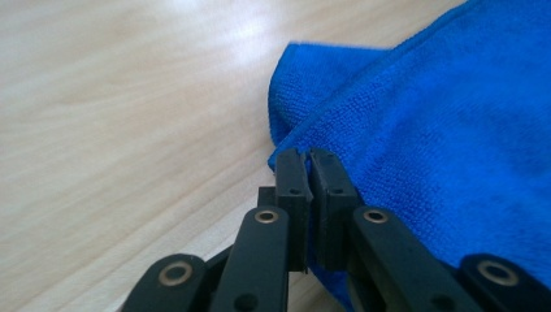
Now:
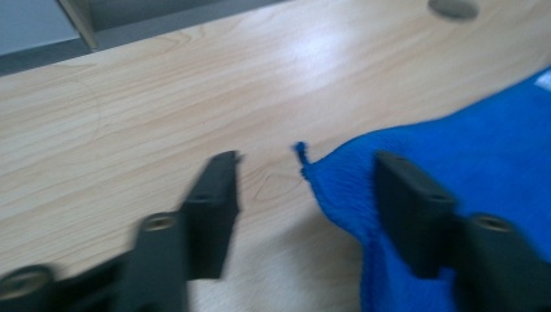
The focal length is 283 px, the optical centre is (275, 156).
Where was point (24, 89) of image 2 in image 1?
out of view
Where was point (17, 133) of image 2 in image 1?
out of view
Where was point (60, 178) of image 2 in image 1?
out of view
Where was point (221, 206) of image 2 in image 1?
on the gripper
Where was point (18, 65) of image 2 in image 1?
out of view
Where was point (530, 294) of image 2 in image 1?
on the gripper
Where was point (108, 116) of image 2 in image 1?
out of view
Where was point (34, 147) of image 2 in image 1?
out of view
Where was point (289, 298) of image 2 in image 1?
[139, 74]
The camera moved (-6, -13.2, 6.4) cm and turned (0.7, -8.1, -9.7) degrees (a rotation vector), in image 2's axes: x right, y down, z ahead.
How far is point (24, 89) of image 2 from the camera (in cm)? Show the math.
Same point in image 1: out of view, so can't triangulate
Depth by eye ≈ 21.6 cm
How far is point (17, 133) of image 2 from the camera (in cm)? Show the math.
Same point in image 1: out of view, so can't triangulate
Depth by eye ≈ 19.2 cm
